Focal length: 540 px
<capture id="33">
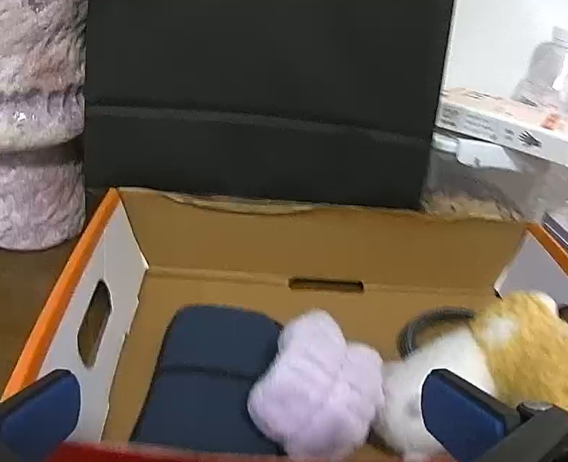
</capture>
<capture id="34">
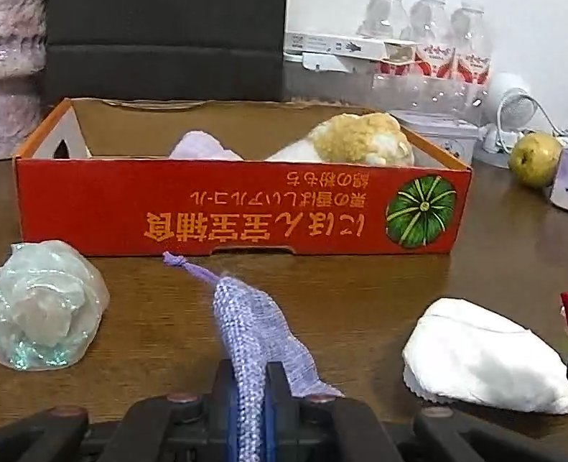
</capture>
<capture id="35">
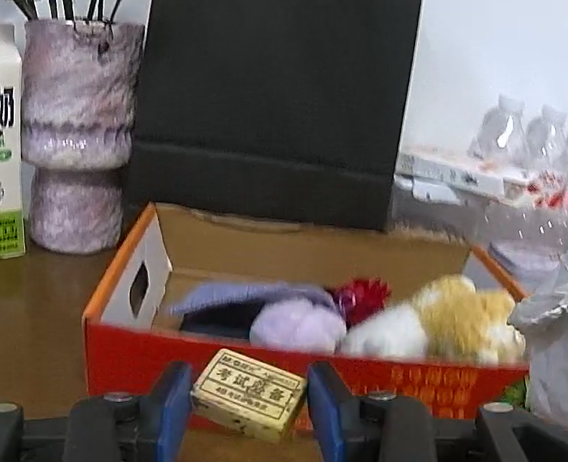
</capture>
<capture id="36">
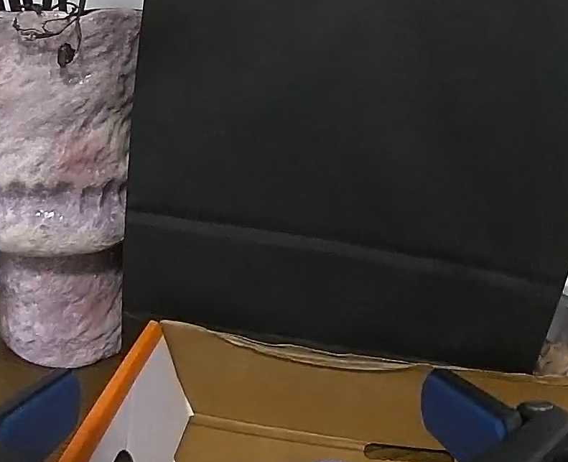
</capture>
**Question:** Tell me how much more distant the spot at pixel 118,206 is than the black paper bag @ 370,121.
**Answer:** 2.0 inches

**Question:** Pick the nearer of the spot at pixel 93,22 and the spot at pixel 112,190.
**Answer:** the spot at pixel 93,22

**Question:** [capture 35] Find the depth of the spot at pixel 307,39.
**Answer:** 18.7 inches

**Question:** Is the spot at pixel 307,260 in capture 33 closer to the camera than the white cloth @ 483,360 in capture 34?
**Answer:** no

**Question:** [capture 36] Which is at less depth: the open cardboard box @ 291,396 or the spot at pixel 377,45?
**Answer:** the spot at pixel 377,45

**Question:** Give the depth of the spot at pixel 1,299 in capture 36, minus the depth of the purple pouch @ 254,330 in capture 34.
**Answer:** 7.6 inches

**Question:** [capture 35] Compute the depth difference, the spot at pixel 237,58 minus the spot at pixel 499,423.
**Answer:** 15.4 inches

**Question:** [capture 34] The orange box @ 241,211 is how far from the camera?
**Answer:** 14.2 inches

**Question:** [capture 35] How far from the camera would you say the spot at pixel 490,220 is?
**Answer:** 23.5 inches

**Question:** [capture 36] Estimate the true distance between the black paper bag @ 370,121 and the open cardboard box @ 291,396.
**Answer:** 6.4 inches

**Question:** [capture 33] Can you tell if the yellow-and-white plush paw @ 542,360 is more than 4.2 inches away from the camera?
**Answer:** yes

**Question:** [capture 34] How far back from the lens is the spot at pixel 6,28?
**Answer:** 18.8 inches

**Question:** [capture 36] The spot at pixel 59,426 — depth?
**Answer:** 4.5 inches

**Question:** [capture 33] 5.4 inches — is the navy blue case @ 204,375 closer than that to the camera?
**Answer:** no

